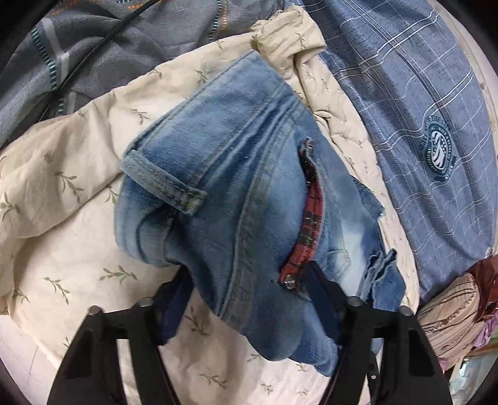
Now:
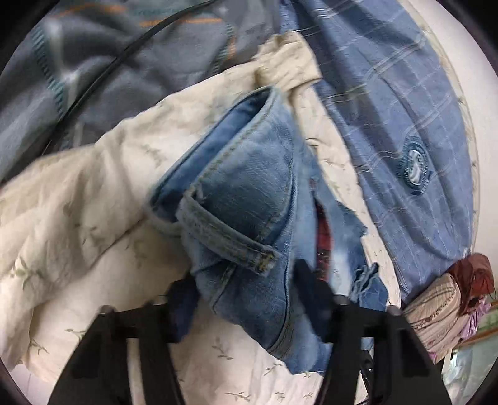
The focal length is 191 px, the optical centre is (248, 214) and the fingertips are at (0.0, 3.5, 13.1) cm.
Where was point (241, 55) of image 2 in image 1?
[235, 27]
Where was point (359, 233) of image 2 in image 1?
[375, 214]
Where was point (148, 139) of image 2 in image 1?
[137, 103]
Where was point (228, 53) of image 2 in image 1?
[220, 24]
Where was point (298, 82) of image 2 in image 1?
[297, 49]
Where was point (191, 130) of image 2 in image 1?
[182, 94]
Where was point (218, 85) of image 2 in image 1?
[208, 52]
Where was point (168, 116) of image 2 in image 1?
[158, 82]
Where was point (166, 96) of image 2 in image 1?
[156, 65]
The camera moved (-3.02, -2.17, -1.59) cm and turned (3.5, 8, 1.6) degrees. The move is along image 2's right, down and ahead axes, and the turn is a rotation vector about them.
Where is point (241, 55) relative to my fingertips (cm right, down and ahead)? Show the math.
Match in image 1: (235, 27)
Lens distortion: too large to triangulate
Estimated depth ≈ 15.3 cm
Right of the camera ≈ -0.8 cm
Down from the camera ≈ -17.0 cm
From the fingertips = (right, down, depth) − fingertips = (-0.8, -17.0, 15.3) − (0.0, 3.5, 13.1) = (-0.8, -20.5, 2.2) cm
Between the fingers? no
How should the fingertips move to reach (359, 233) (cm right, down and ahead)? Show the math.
Match in image 1: (375, 214)
Lens distortion: too large to triangulate
Estimated depth ≈ 26.5 cm
Right of the camera ≈ 17.7 cm
Down from the camera ≈ 3.1 cm
From the fingertips = (right, down, depth) − fingertips = (17.7, 3.1, 26.5) − (0.0, 3.5, 13.1) = (17.7, -0.4, 13.4) cm
Between the fingers? no
